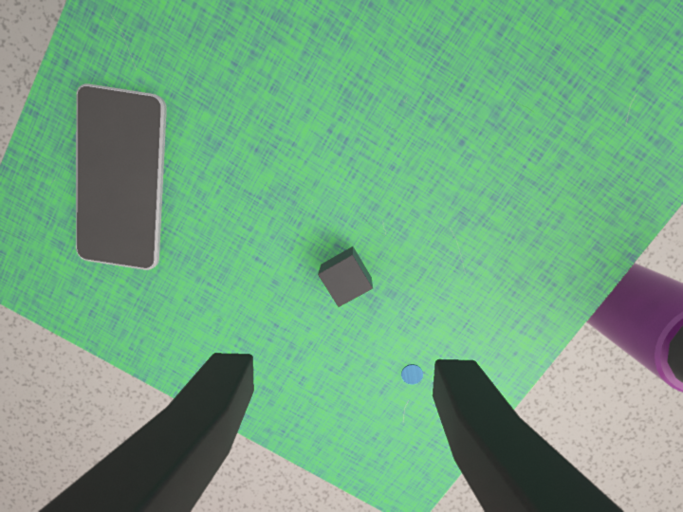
Check: the phone at (x=119, y=175) nearer than 60 centimeters to camera?
a. Yes
b. No
a
Could you tell me how far apart the point at (x=541, y=410) and the point at (x=396, y=497) really are?
a. 201.2 centimeters
b. 294.6 centimeters
c. 137.4 centimeters
d. 93.8 centimeters
d
How far is the cube at (x=345, y=277) to the coin at (x=412, y=374)?
a. 12.7 centimeters
b. 7.1 centimeters
c. 3.9 centimeters
d. 22.9 centimeters
a
Note to self: check how much farther the point at (x=506, y=394) is from the camera than the cube at (x=345, y=277).
a. 5.9 centimeters
b. 4.2 centimeters
a
For this image, determine the depth of the coin at (x=412, y=374).
a. 83.2 centimeters
b. 116.8 centimeters
c. 42.3 centimeters
d. 59.3 centimeters
c
Range to the point at (x=52, y=181)?
a. 39.2 centimeters
b. 81.6 centimeters
a
Compute the depth of the point at (x=90, y=64) in camera coordinates.
a. 36.7 centimeters
b. 18.2 centimeters
a
